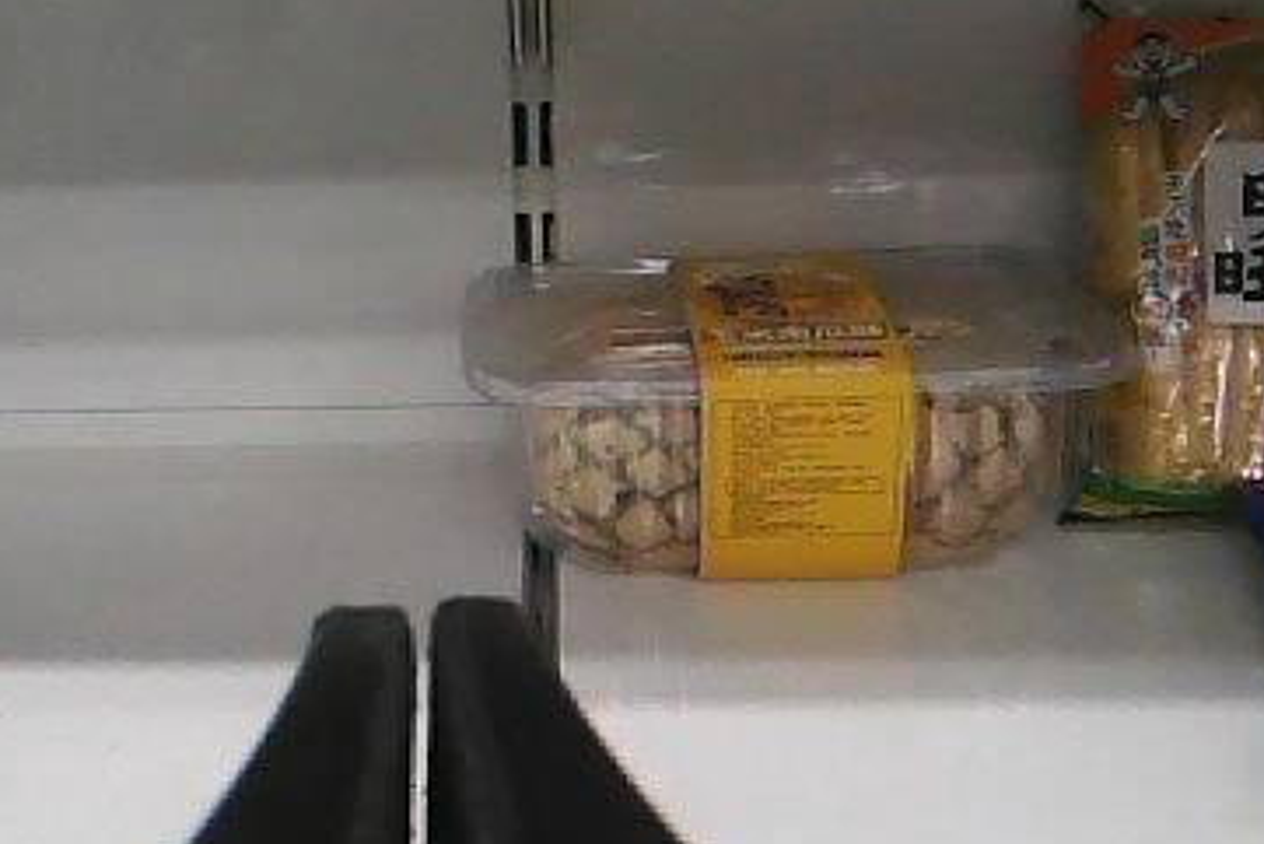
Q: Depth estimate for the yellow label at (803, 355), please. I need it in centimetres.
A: 61.3
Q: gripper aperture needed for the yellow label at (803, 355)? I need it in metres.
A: 0.072
